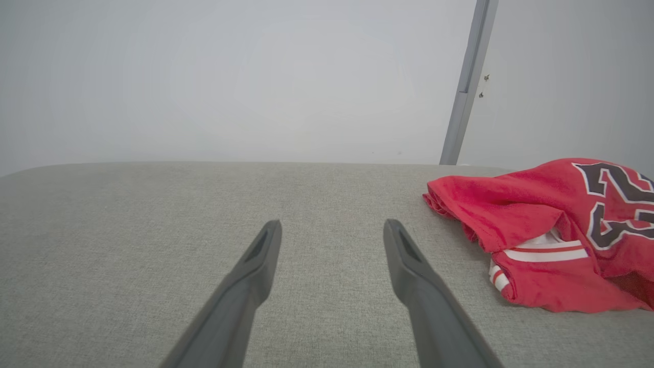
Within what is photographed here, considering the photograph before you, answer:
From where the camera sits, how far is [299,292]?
0.725 ft

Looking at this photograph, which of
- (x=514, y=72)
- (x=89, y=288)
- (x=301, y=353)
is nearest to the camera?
(x=301, y=353)

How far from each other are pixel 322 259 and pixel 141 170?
1.259ft

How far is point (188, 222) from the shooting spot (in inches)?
11.67

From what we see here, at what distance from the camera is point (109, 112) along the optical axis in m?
0.579

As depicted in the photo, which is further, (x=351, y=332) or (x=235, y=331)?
(x=351, y=332)

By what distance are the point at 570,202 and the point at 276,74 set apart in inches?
20.97

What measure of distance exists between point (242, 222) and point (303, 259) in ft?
0.311

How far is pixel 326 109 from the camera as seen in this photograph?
1.929ft

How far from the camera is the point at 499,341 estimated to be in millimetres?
186

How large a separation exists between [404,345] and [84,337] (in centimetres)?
25.1

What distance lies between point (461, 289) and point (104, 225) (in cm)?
39.8

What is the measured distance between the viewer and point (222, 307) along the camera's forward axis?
6.8 cm

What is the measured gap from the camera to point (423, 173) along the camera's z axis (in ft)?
1.375

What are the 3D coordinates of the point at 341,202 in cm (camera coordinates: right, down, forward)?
(1.9, 2.5, 33.3)

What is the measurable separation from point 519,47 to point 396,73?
0.982 ft

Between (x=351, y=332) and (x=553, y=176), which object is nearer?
(x=351, y=332)

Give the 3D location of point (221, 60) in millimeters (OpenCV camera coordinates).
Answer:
(-225, -265, 533)

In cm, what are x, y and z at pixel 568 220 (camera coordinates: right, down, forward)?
(22.6, 3.4, 22.8)

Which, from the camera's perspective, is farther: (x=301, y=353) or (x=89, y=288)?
(x=89, y=288)

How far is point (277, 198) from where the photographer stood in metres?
0.341

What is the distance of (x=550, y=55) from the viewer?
1.850ft

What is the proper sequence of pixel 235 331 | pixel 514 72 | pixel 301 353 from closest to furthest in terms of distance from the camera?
pixel 235 331 < pixel 301 353 < pixel 514 72
